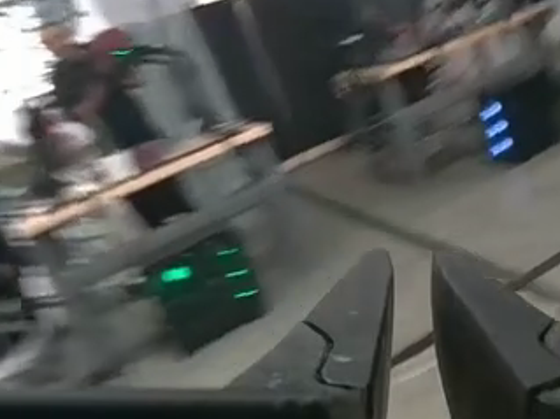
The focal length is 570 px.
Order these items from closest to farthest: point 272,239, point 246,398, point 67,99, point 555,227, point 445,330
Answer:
point 246,398
point 445,330
point 555,227
point 67,99
point 272,239

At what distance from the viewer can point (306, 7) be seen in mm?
3603

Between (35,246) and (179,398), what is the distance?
3111 millimetres

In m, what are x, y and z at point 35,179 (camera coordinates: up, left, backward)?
(0.152, 1.175, -2.959)

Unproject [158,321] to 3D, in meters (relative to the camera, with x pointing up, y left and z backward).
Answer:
(-0.515, 0.546, -2.764)

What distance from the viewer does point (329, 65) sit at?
3.696m

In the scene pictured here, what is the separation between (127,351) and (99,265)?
0.463m

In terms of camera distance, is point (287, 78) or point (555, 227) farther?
point (287, 78)

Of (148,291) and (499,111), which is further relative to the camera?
(499,111)

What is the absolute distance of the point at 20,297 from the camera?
303.0cm

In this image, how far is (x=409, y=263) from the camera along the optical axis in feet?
8.795

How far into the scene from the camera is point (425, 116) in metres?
3.278

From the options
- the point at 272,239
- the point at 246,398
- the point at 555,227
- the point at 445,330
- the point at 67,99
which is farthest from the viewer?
the point at 272,239

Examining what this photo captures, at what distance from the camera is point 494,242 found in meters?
2.542

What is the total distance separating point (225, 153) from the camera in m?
2.740

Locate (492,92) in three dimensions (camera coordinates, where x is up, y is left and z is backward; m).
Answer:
(0.685, -1.237, -3.148)

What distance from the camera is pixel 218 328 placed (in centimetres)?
270.8

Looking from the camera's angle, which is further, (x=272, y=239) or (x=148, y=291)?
(x=272, y=239)

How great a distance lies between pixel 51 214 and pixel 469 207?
79.61 inches

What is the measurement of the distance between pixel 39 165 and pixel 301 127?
1532 mm

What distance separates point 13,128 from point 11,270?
750 millimetres

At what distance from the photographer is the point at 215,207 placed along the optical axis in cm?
279.9

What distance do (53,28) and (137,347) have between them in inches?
69.12
